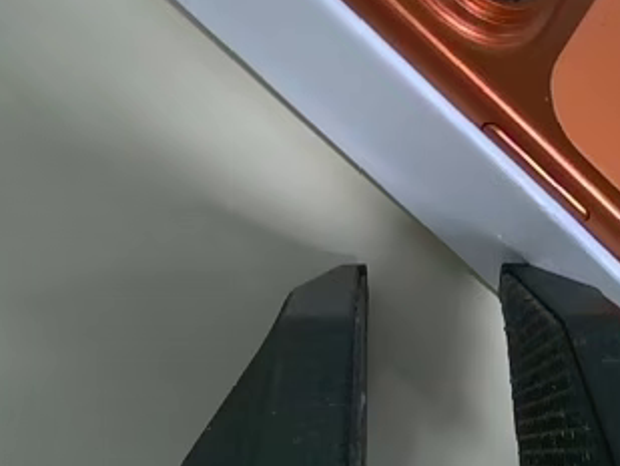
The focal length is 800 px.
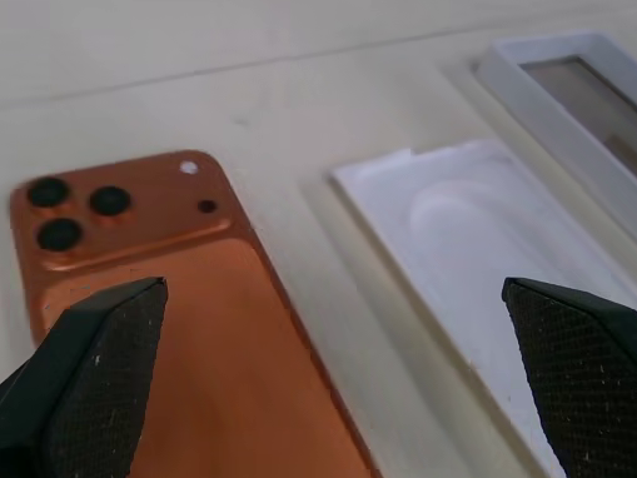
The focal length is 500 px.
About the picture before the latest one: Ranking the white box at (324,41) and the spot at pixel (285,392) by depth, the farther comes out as the white box at (324,41).
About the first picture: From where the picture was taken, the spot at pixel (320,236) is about 10.4 cm away.
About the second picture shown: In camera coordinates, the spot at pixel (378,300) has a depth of 18.4 cm.
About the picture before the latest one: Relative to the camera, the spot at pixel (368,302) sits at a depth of 9.9 cm.
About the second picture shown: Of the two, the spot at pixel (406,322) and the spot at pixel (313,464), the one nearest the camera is the spot at pixel (313,464).
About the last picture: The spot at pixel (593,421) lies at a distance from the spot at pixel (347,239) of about 13.1 cm.
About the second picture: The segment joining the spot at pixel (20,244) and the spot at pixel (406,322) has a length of 13.6 cm.
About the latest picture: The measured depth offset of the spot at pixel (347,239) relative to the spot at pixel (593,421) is 12.4 cm.
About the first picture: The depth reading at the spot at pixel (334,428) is 6.4 cm.
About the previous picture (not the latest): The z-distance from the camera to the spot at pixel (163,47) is 10.2 cm.
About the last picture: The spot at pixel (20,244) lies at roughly 15.9 cm from the camera.
